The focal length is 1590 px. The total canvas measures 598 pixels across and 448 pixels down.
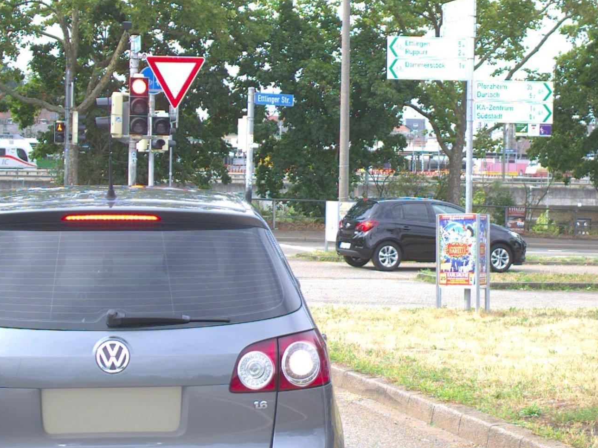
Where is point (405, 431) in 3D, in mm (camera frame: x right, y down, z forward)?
(702, 1355, 10451)

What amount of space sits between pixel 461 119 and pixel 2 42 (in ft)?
46.8

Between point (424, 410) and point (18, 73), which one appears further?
point (18, 73)

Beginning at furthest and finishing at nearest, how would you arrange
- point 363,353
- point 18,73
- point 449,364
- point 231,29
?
point 18,73, point 231,29, point 363,353, point 449,364

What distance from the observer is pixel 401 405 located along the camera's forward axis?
11.4m

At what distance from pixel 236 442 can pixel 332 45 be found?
41.2 m

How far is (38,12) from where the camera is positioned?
46992mm

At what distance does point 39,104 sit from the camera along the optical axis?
48.1 metres

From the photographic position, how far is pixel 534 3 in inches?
1768

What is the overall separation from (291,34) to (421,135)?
5.06 m

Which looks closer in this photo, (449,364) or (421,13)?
(449,364)

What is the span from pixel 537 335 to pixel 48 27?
97.9 ft

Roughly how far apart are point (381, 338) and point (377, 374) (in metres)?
3.01

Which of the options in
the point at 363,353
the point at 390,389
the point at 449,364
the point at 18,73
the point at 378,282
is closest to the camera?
the point at 390,389

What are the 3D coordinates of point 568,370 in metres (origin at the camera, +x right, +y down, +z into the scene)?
(2.16, 1.17, 12.74)

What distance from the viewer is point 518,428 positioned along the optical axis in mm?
9594

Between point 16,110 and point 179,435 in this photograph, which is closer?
point 179,435

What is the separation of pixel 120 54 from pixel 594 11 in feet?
45.0

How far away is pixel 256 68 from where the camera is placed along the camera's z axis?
46380mm

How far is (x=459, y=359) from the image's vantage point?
13347 mm

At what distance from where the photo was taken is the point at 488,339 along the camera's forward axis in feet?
51.7

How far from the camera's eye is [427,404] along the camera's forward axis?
10.9 m

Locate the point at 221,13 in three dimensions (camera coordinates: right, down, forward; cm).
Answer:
(-205, -556, 4229)
